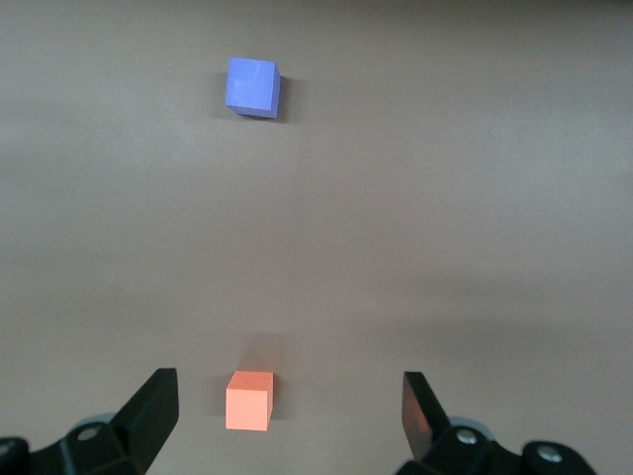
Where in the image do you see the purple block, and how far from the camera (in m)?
(253, 86), 0.490 m

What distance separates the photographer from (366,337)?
0.596 metres

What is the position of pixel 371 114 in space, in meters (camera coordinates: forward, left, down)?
(0.550, -0.075, -0.179)

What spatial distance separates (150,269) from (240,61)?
0.331 m

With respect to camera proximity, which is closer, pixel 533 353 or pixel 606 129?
pixel 606 129

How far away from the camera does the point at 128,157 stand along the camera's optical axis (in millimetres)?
562

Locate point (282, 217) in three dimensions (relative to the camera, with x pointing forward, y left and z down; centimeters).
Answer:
(57.2, 5.5, -3.3)

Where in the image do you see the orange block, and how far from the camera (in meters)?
(249, 400), 0.547 meters

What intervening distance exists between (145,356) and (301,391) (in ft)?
0.831

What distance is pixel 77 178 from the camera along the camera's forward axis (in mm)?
567

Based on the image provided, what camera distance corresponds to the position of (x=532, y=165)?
557 mm

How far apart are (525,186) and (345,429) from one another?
47.1cm

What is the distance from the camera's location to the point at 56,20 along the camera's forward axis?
1.760ft

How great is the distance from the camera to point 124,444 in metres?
0.113

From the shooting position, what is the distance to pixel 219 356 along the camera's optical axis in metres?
0.604

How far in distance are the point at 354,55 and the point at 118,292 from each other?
50.1 cm

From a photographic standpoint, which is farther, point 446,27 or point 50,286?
point 50,286

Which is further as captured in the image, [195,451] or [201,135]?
[195,451]

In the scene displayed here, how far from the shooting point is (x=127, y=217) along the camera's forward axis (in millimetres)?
575
